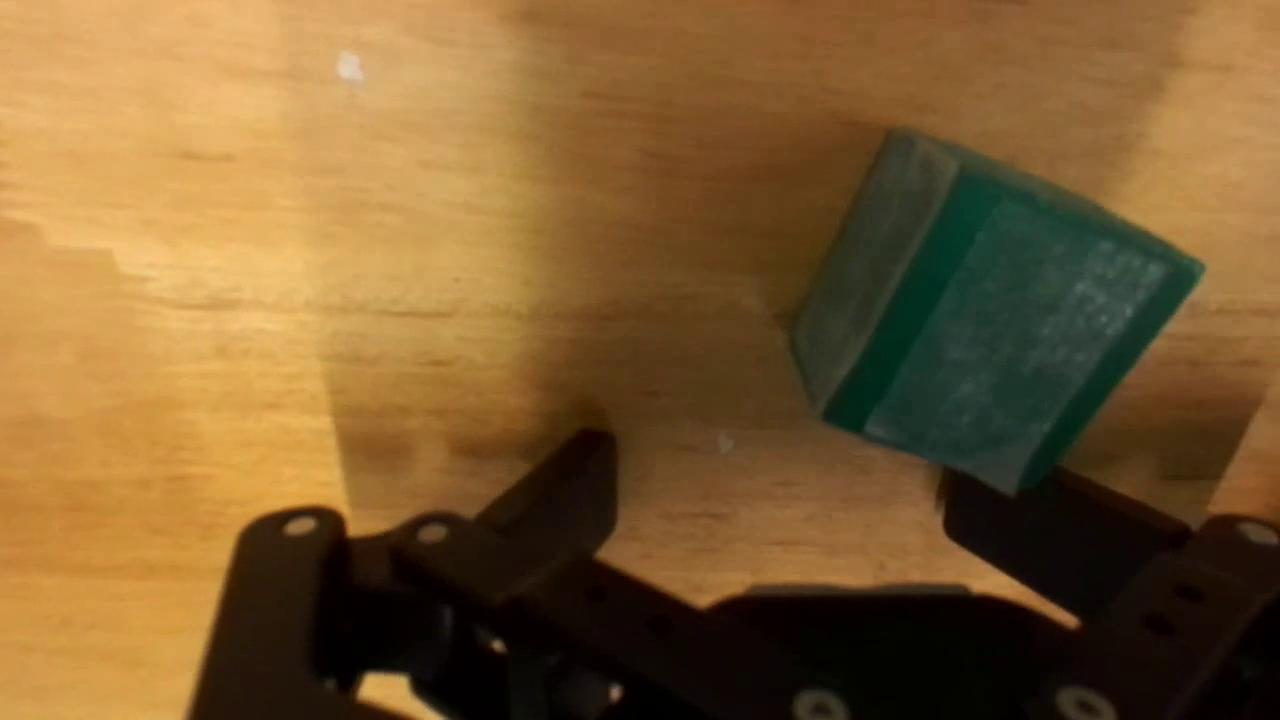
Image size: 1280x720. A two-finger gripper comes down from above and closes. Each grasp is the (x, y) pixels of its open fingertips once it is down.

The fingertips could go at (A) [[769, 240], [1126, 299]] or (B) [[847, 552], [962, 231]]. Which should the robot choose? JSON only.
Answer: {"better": "A", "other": "finger_hits_object"}

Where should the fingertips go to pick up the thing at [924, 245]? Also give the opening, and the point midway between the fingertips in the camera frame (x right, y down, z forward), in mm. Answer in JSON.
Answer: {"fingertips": [[699, 228], [1177, 333]], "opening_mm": 81, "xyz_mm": [48, -13, 117]}

